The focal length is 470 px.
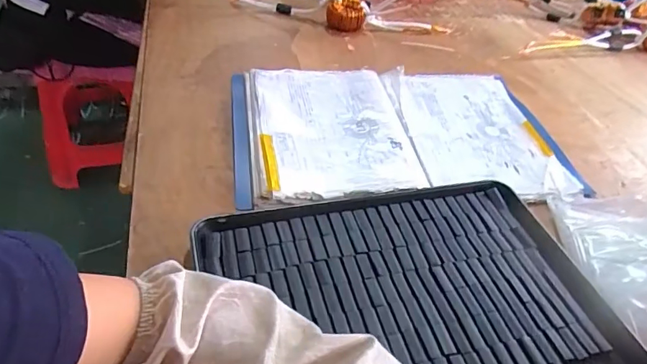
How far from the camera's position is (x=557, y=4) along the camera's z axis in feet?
3.736

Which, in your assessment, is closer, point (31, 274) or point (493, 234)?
point (31, 274)

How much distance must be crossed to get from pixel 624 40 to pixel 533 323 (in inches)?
33.89

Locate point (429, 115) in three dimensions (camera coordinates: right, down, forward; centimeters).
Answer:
(16.8, -10.4, 73.5)

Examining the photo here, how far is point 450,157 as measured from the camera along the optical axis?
0.662 metres

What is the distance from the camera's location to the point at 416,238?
1.718ft

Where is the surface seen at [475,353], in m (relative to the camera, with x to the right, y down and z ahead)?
(0.140, 0.157, 0.426)

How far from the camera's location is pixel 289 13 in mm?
1001

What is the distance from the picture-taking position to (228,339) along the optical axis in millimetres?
332

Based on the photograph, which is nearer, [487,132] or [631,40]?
[487,132]

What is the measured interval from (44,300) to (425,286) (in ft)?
1.114

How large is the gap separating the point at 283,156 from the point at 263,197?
0.249 ft

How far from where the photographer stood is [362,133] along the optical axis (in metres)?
0.659

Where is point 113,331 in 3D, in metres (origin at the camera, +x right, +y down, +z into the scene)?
(-0.144, 0.103, 0.320)

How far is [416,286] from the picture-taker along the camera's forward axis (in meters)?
0.472

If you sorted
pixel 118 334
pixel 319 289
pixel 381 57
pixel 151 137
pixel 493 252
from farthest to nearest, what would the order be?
pixel 381 57 > pixel 151 137 > pixel 493 252 > pixel 319 289 > pixel 118 334

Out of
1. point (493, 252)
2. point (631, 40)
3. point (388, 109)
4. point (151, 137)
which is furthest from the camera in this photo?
point (631, 40)

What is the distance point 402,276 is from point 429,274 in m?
0.031

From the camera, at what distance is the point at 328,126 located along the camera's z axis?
2.184 feet

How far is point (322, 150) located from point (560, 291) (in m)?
0.328

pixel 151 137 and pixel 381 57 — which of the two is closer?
pixel 151 137

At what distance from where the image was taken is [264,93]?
0.707m

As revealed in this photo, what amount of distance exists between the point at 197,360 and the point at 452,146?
486mm
